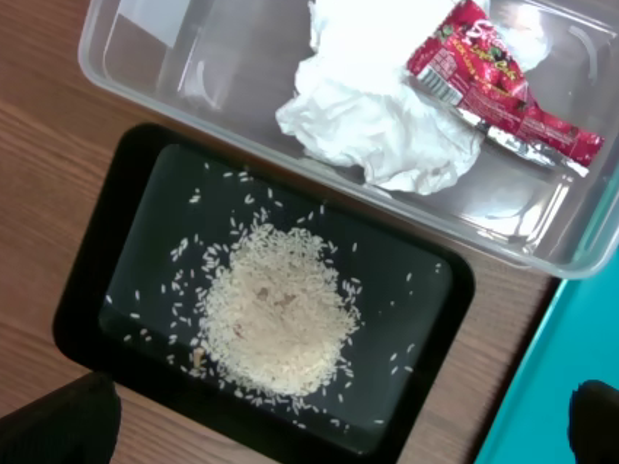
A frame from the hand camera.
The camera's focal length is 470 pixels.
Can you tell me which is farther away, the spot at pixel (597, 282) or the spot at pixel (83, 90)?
the spot at pixel (83, 90)
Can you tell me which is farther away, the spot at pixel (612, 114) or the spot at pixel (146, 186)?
the spot at pixel (146, 186)
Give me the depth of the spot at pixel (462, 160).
about 322 millimeters
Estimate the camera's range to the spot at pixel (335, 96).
about 333 millimeters
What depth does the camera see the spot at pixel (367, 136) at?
about 332 millimeters
